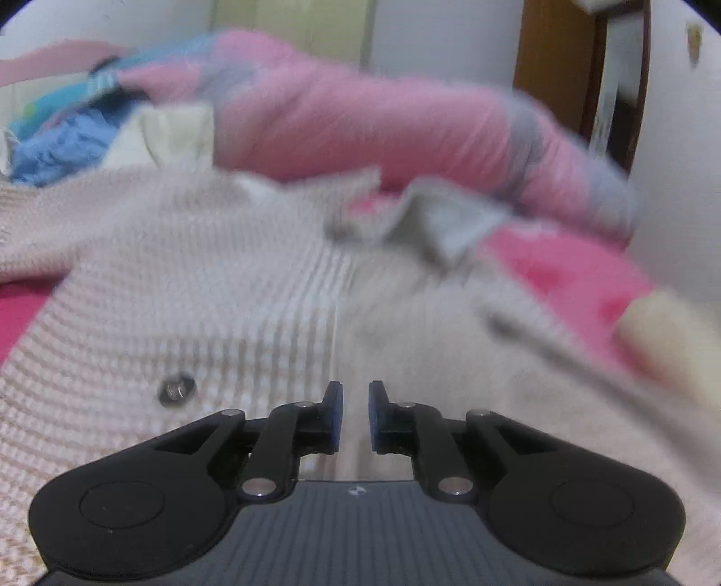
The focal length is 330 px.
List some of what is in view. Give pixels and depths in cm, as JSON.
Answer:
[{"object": "wooden door", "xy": [554, 68], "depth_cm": 145.9}, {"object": "cardigan", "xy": [225, 293], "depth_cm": 28.9}, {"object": "button", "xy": [177, 390], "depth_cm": 19.5}]

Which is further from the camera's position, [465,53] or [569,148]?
[465,53]

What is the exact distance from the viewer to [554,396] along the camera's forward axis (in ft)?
0.557

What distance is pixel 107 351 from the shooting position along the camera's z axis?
213 mm

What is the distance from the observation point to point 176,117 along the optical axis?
425 mm

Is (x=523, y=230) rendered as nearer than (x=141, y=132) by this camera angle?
No

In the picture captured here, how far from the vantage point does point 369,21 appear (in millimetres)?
1486

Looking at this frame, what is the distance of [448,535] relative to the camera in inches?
1.80

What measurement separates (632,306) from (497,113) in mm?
452

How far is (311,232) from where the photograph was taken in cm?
38.0

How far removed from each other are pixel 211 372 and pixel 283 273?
144mm

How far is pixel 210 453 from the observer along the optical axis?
0.066m

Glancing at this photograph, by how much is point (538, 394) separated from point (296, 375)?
0.154 metres

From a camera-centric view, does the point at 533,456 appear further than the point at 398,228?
No

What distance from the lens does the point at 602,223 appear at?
0.665 m

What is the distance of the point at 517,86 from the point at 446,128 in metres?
1.618

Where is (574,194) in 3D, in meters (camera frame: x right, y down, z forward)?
(0.507, -0.271, 0.646)

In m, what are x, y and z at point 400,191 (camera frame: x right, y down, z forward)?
(0.079, -0.228, 0.627)
